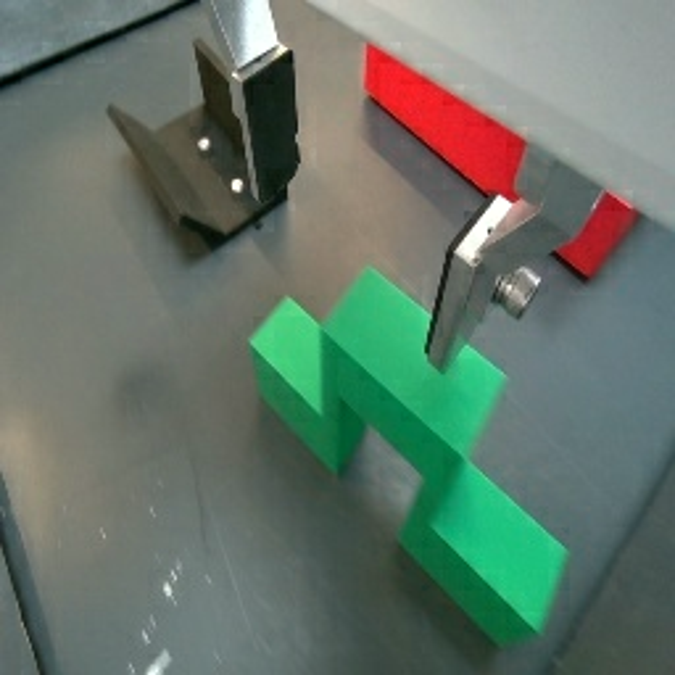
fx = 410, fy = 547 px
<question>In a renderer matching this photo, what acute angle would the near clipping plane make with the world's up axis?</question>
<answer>56°.</answer>
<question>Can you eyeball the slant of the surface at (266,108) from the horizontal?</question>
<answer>83°.</answer>
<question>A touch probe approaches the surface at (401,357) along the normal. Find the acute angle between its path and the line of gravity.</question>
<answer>0°.</answer>
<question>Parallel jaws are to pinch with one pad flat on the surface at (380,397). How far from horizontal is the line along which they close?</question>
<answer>0°.</answer>
